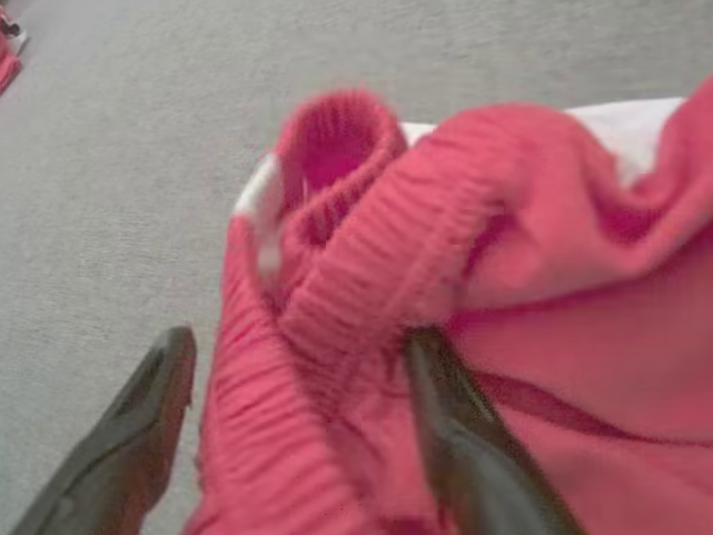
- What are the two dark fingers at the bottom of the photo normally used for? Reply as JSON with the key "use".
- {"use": "gripping and picking up objects"}
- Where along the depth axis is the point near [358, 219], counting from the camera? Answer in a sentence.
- It's 9.9 cm away.
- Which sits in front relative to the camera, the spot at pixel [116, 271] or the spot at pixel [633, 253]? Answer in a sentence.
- The spot at pixel [633, 253] is in front.
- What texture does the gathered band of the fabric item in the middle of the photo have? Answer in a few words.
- Ribbed, with many small ridges
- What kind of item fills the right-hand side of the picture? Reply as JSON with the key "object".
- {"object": "piece of clothing"}
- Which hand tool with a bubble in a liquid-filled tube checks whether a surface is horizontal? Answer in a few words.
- A spirit level
